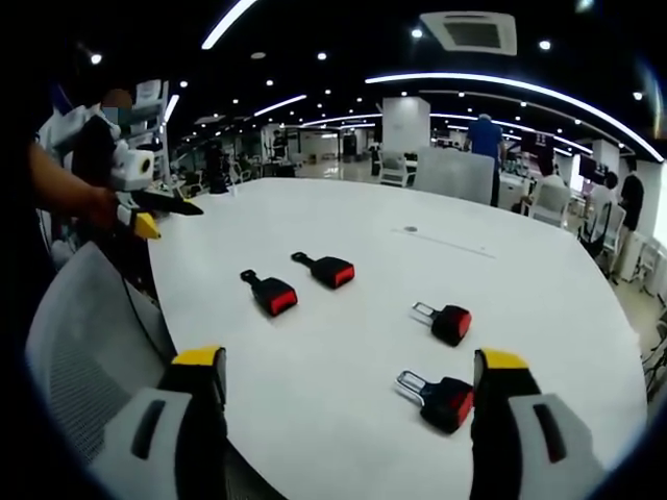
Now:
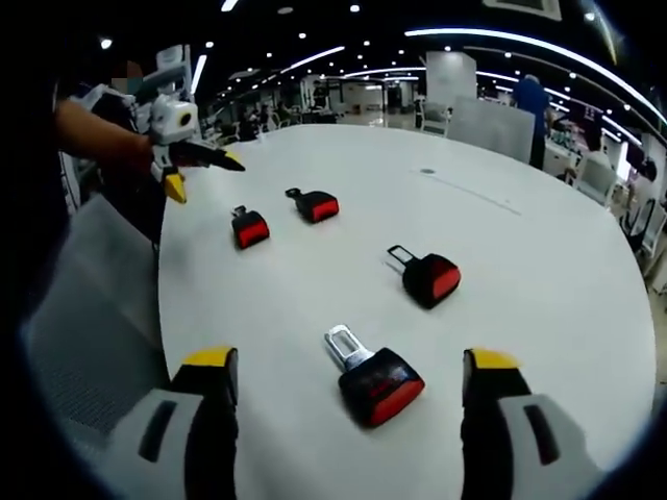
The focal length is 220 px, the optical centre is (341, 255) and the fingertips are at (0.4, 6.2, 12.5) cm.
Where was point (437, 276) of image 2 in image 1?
[459, 321]
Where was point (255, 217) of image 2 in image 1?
[283, 286]
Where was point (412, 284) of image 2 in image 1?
[439, 330]
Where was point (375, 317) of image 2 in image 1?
[421, 359]
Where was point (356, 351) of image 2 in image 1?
[425, 384]
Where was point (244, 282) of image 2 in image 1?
[292, 349]
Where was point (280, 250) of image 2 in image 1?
[314, 315]
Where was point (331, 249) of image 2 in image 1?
[362, 311]
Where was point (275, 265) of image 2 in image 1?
[316, 329]
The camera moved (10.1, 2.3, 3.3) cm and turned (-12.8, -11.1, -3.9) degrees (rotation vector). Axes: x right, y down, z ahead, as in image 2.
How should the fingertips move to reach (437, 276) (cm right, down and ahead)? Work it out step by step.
Match in image 1: (459, 321)
Lens distortion: too large to triangulate
Depth ≈ 19.3 cm
Right of the camera ≈ 9.0 cm
Down from the camera ≈ 1.9 cm
Offset = (right, down, depth) - fingertips = (9.0, 1.9, 19.3) - (0.4, 6.2, 12.5) = (8.6, -4.3, 6.8) cm
Between the fingers? no
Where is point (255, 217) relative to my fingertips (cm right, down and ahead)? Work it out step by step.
Match in image 1: (283, 286)
Lens distortion: small
Without the rotation = (283, 286) rotated by (12.8, 11.1, 3.9) degrees = (327, 234)
Parallax in x = 327 - 255 = 72 px
Pixels from centre = 327 - 341 = -14 px
Depth = (focal length × move right - pixels from centre × move ahead) / parallax = (220 × 10.1 - (-14) × 3.3) / 72 = (2222 - (-46.2)) / 72 = 2268.2 / 72 = 31.5 cm
Right of the camera ≈ -13.1 cm
Down from the camera ≈ -5.9 cm
Offset = (right, down, depth) - fingertips = (-13.1, -5.9, 31.5) - (0.4, 6.2, 12.5) = (-13.5, -12.1, 19.0) cm
Between the fingers? no
